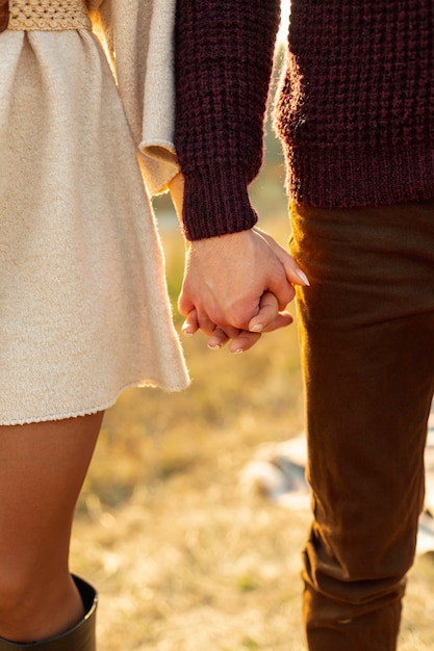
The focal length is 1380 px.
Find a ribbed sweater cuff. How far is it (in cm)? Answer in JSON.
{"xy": [217, 203], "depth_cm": 159.7}
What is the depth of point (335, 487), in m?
1.76
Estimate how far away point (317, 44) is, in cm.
158.5
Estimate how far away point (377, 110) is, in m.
1.56
